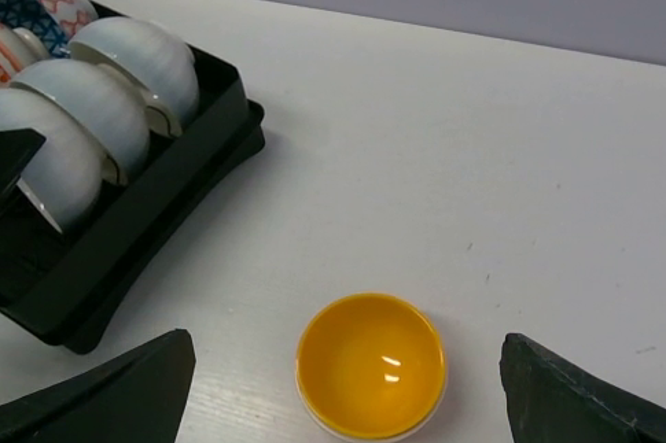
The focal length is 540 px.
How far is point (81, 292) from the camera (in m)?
0.435
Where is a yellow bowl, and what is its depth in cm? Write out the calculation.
Location: (370, 366)
Opposite edges: (295, 367), (445, 367)
Apparent size = 445 − 295 = 150 px
Real size ≈ 11.2 cm
Depth = focal length × real size ÷ apparent size = 540 × 11.2 ÷ 150 = 40.3 cm
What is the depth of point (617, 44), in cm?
62.3
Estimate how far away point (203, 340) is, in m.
0.486
